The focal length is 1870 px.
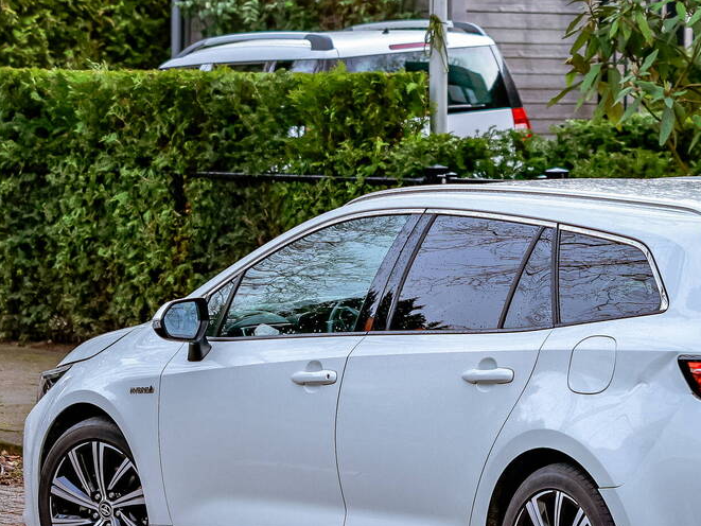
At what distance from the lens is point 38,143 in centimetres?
1476

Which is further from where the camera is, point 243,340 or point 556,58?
point 556,58

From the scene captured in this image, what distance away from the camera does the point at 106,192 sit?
47.1ft

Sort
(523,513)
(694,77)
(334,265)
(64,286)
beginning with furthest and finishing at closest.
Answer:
1. (64,286)
2. (694,77)
3. (334,265)
4. (523,513)

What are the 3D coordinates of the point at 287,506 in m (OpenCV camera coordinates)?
(-0.22, 0.87, 6.70)

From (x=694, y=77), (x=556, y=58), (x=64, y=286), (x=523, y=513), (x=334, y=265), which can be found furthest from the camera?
(x=556, y=58)

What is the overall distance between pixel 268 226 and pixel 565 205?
737 centimetres

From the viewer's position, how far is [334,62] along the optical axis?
19.5m

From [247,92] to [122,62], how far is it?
13.7 metres

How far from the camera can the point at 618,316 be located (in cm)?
573

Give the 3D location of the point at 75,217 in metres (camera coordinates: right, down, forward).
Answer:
(-2.12, -0.35, 14.50)

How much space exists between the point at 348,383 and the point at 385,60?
43.8 feet

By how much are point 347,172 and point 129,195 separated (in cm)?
239

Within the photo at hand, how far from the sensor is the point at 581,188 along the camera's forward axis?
6.48 metres

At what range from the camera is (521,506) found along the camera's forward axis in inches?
229

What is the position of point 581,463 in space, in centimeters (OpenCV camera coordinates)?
(69, 60, 558)

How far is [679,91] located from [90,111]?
5.90 meters

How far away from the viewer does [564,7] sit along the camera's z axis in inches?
956

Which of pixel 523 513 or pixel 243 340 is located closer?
pixel 523 513

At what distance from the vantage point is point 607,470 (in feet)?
18.0

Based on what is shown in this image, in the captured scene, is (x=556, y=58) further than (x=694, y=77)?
Yes

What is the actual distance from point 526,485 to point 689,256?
0.87 m

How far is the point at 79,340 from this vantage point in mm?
15059
